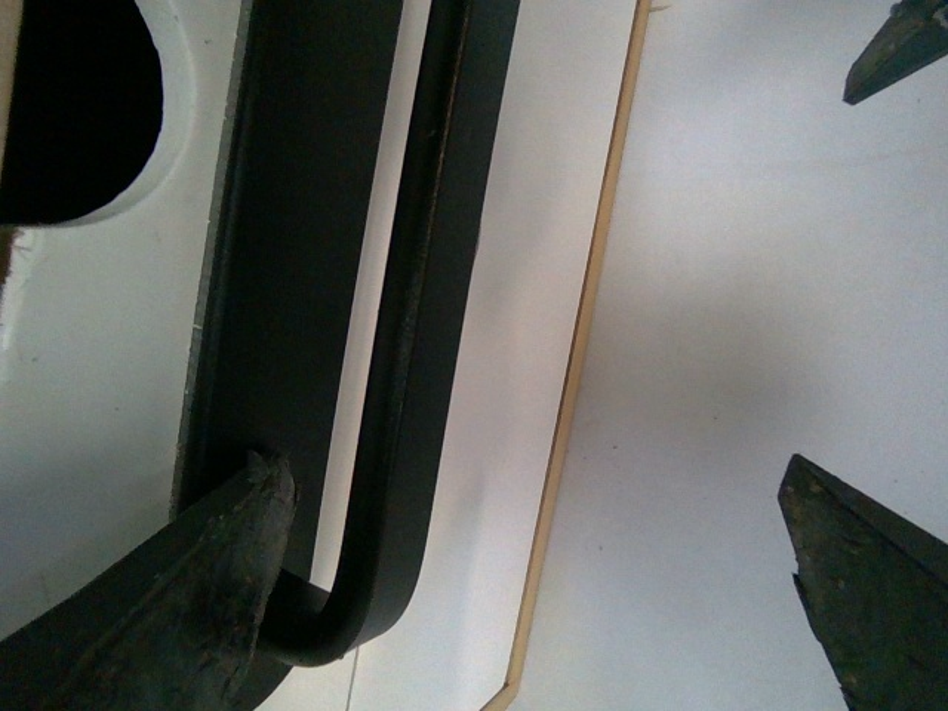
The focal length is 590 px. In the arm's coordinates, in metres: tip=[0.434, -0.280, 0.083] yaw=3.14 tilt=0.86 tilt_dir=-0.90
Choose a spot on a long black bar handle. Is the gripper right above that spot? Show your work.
Long black bar handle: pixel (402, 341)
Going straight down, the gripper lands at: (716, 453)
Offset right in the image ~ -0.004 m
Offset up in the image ~ 0.018 m
Image right, in the arm's axes = (cos(yaw), sin(yaw)) = (cos(3.14), sin(3.14)) = (-1.000, 0.002)
Image up, in the arm's axes = (-sin(yaw), cos(yaw)) = (-0.002, -1.000)
Move = offset right * image right + offset up * image up = -0.004 * (-1.000, 0.002) + 0.018 * (-0.002, -1.000) = (0.004, -0.018) m
Target = tip + move = (0.434, -0.280) + (0.004, -0.018) = (0.438, -0.298) m
Length of the move = sqrt(0.004**2 + (-0.018)**2) = 0.018 m
Lined up (within 0.02 m)? 0.018 < 0.02, so yes
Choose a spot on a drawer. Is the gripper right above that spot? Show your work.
Drawer: pixel (89, 372)
Going straight down, the gripper lands at: (716, 453)
Offset right in the image ~ -0.038 m
Offset up in the image ~ 0.013 m
Image right, in the arm's axes = (cos(yaw), sin(yaw)) = (cos(3.14), sin(3.14)) = (-1.000, 0.002)
Image up, in the arm's axes = (-sin(yaw), cos(yaw)) = (-0.002, -1.000)
Move = offset right * image right + offset up * image up = -0.038 * (-1.000, 0.002) + 0.013 * (-0.002, -1.000) = (0.038, -0.013) m
Target = tip + move = (0.434, -0.280) + (0.038, -0.013) = (0.472, -0.293) m
Length of the move = sqrt(0.038**2 + (-0.013)**2) = 0.040 m
Lined up (within 0.02 m)? 0.040 >= 0.02, so no
